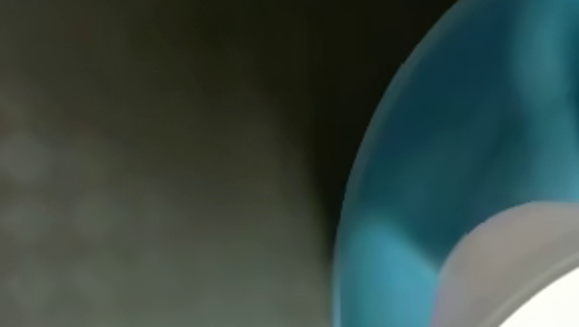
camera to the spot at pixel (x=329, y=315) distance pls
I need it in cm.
20.3 centimeters
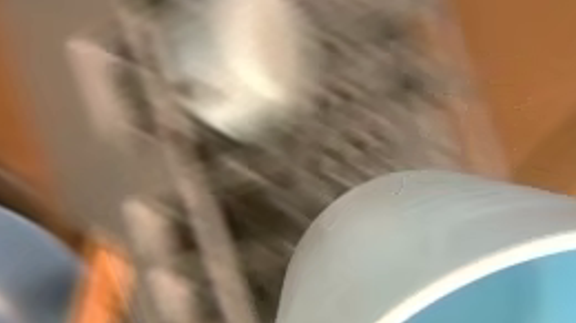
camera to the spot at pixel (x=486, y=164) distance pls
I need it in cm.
80.4 centimeters
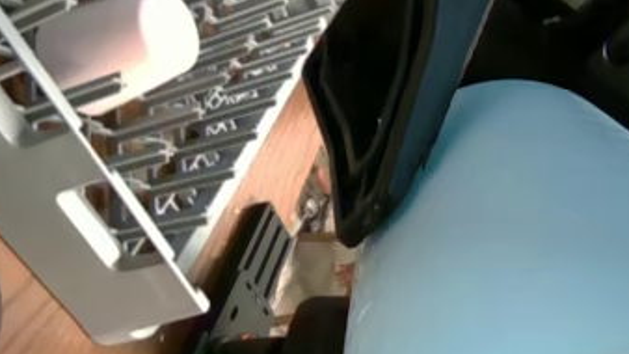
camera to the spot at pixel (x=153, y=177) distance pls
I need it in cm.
48.4 centimeters
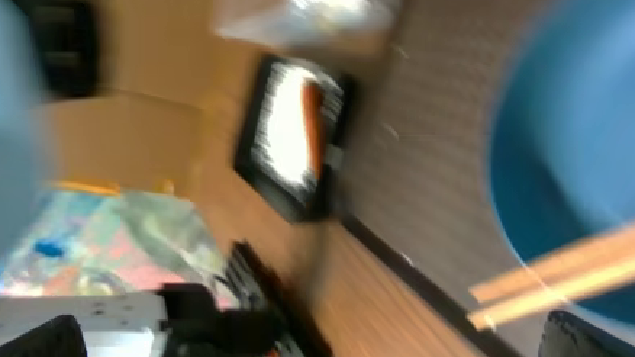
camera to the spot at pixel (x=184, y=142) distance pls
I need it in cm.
102.8 centimeters
